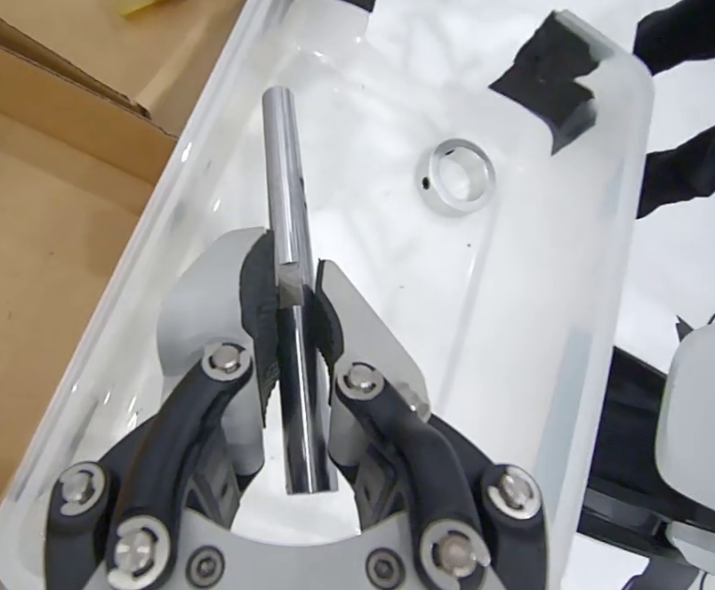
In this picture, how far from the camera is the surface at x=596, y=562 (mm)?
746 millimetres.
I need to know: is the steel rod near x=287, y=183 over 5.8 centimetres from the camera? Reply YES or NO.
YES
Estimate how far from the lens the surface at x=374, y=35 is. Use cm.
Maybe 28.1 centimetres.
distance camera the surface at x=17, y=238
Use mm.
The surface at x=17, y=238 sits about 186 millimetres away.
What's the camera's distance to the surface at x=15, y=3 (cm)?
That's 19.3 centimetres.
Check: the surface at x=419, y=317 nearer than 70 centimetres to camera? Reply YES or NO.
YES
